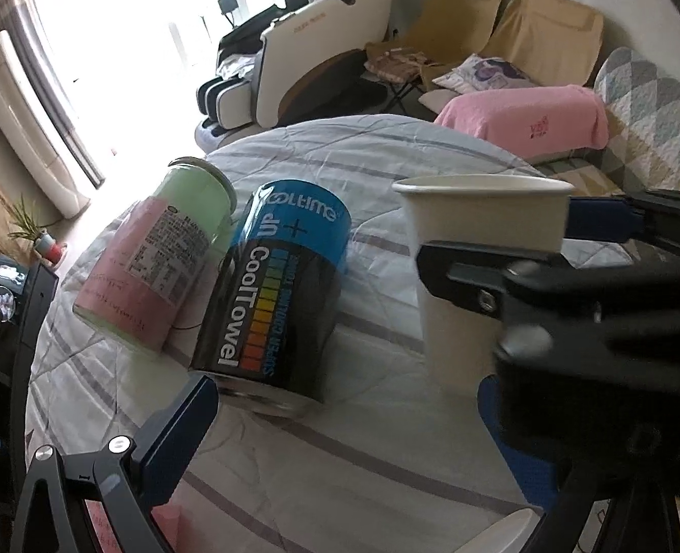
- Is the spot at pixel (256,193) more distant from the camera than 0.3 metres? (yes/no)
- no
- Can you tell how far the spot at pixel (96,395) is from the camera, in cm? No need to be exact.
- 17 centimetres.
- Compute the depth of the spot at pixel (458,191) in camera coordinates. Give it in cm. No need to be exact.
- That's 9 centimetres.
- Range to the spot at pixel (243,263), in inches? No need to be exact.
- 5 inches, roughly.
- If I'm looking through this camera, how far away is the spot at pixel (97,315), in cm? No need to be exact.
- Approximately 13 centimetres.
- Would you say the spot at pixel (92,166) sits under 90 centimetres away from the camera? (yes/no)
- no
